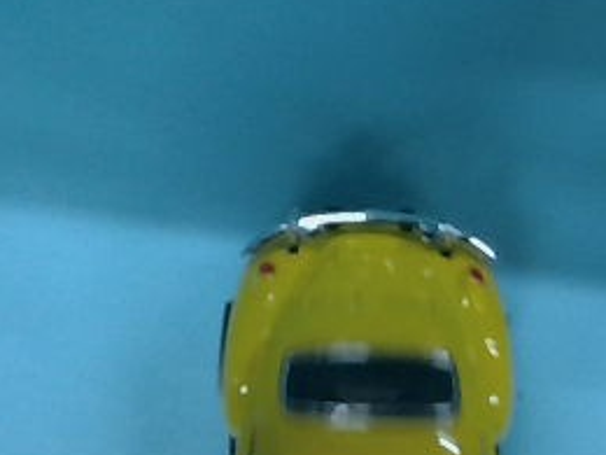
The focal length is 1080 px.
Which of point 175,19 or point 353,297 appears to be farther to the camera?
point 175,19

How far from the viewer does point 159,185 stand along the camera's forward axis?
190 millimetres

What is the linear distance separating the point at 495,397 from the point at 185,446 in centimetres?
6.4

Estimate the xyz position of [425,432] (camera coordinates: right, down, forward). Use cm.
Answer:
(1.8, 3.0, 15.5)

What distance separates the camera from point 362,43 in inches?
7.30

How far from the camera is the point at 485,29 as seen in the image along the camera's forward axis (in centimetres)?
18.4

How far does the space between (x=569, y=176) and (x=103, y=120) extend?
8.2cm

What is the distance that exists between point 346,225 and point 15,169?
6.5cm

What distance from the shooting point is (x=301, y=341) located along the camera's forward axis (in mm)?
158

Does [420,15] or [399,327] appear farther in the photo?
[420,15]

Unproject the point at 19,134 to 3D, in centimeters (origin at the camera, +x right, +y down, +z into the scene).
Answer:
(-5.0, -1.7, 19.0)

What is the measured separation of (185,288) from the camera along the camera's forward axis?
0.19m

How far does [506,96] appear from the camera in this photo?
185 mm

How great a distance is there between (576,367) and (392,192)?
0.04 metres

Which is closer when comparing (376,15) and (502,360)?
(502,360)

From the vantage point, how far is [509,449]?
0.634 ft

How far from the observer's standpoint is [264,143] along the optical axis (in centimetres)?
18.8

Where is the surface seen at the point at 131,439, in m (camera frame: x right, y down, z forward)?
(-0.031, 0.039, 0.197)

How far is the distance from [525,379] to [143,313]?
6.9cm

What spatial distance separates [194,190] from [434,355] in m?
0.06

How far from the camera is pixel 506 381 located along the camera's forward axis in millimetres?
161
